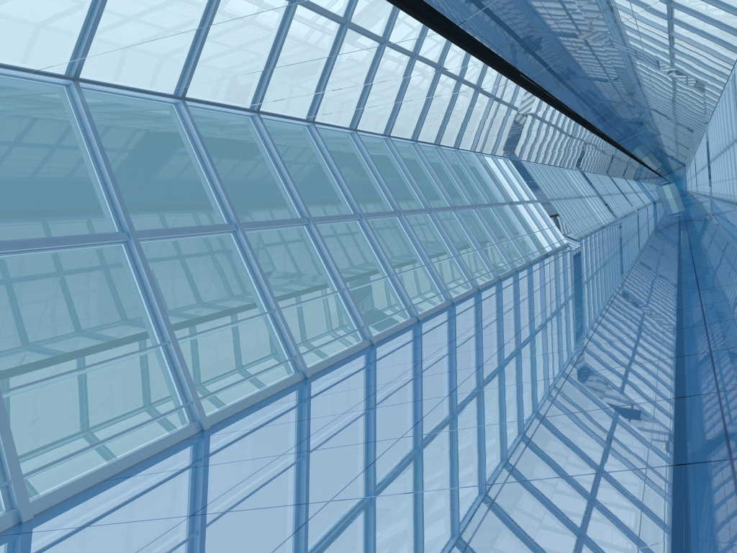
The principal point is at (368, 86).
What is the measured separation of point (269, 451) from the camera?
475 cm

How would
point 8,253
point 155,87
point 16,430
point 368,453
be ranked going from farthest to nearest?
point 16,430 → point 155,87 → point 8,253 → point 368,453

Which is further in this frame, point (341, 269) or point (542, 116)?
point (341, 269)

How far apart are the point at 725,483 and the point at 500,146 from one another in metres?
20.5

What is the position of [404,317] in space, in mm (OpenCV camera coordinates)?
(1971, 12544, 33051)

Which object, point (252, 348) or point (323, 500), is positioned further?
point (252, 348)

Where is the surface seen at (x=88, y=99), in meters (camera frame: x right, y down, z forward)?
(-25.08, 1.18, 54.53)

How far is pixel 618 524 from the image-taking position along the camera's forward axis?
2275 millimetres

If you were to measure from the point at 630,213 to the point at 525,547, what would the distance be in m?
59.7

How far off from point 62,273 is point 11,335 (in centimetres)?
658

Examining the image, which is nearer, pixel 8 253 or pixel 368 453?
pixel 368 453

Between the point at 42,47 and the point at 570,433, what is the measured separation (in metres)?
6.18

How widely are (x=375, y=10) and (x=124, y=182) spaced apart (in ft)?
166

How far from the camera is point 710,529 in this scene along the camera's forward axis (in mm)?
2081

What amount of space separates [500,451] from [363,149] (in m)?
11.7

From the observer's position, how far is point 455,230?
33.3 m

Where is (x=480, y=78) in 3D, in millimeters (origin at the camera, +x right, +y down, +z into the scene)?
(1861, -140, 10135)

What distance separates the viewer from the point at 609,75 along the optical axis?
13.3 meters

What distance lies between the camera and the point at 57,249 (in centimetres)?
647

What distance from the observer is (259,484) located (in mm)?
3973

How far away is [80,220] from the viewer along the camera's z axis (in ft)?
171

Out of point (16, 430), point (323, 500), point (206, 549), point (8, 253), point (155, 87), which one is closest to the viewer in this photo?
point (206, 549)

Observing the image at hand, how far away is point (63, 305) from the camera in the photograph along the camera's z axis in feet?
167
